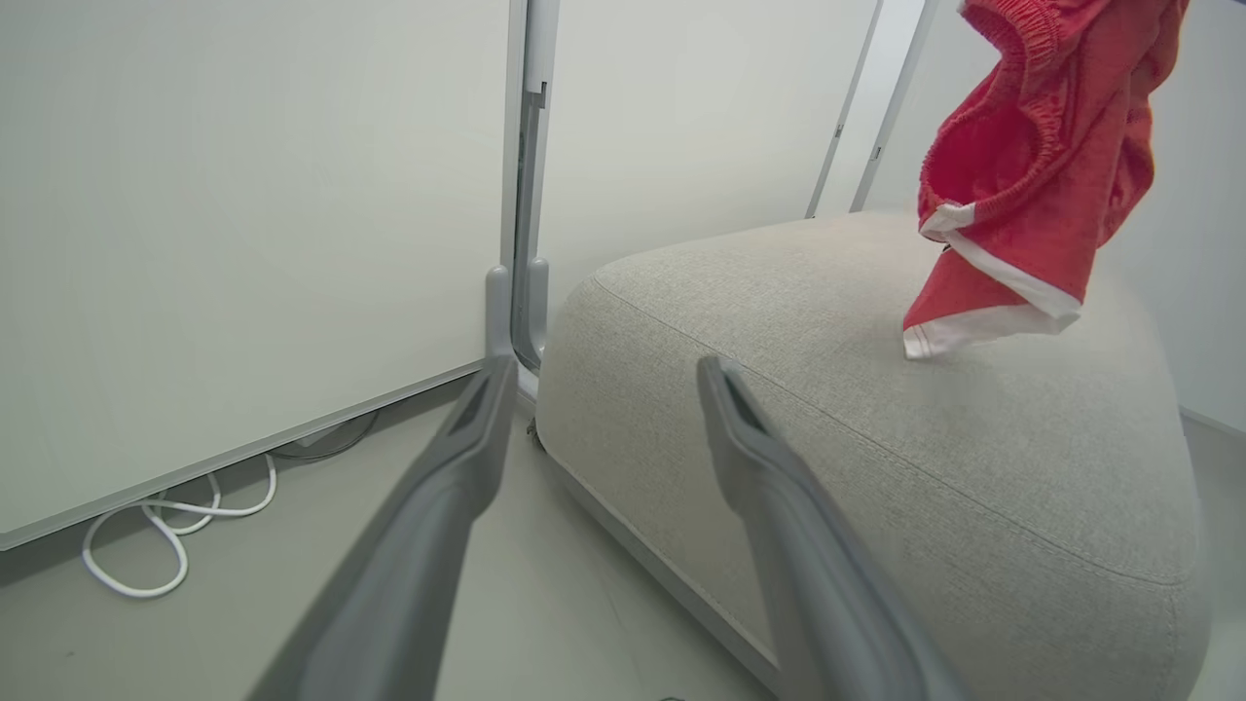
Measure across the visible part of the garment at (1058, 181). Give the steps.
Real size ~ 13.1 cm
Edge pixels: (927, 155), (1139, 197)
Size in the image = sqrt((1139 - 927)**2 + (197 - 155)**2) = 216 px
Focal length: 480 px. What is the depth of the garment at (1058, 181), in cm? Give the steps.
Depth = focal length * real size / size in the image = 480 * 13.1 / 216 = 29.1 cm
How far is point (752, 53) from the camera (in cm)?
93.6
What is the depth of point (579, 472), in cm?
53.0
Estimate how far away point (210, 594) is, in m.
0.477
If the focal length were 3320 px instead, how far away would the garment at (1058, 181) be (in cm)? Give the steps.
Depth = focal length * real size / size in the image = 3320 * 13.1 / 216 = 201.4 cm
